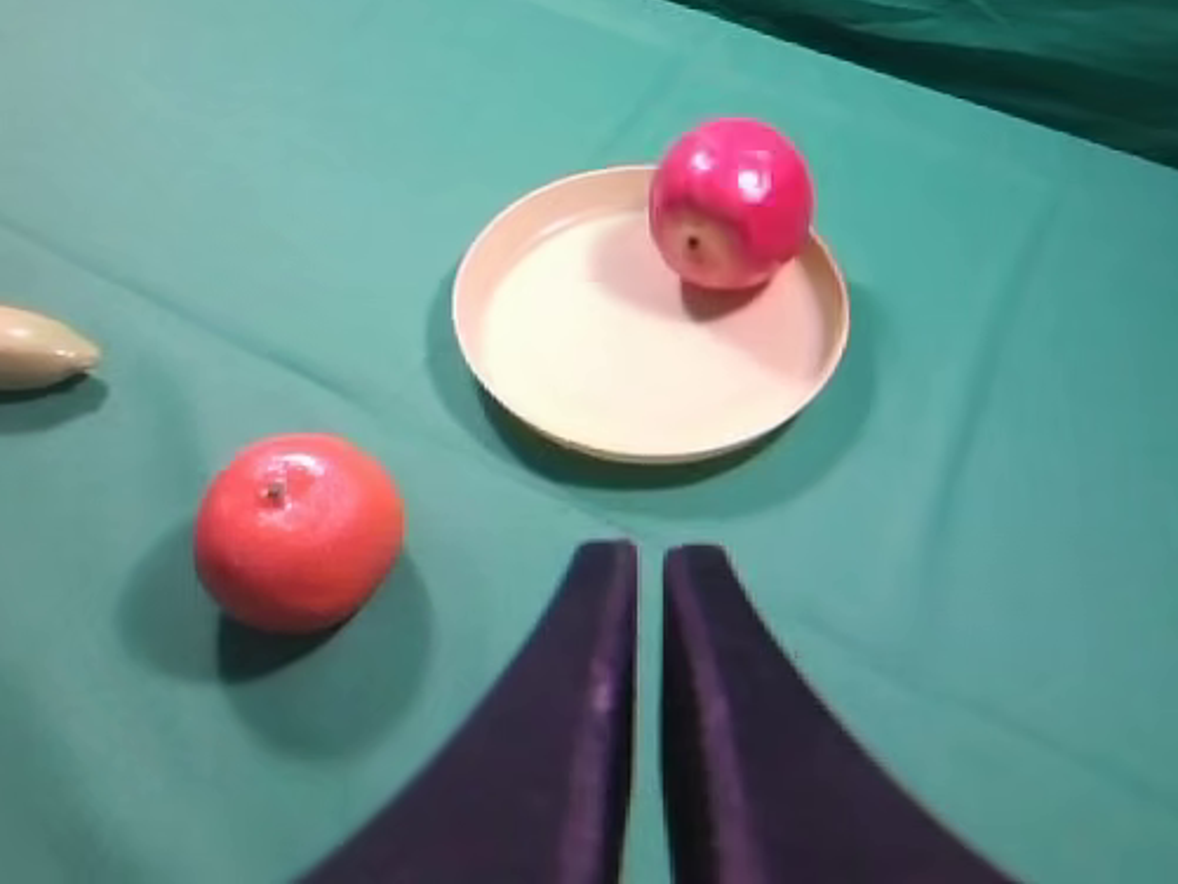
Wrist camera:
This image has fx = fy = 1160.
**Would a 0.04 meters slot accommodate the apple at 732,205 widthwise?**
no

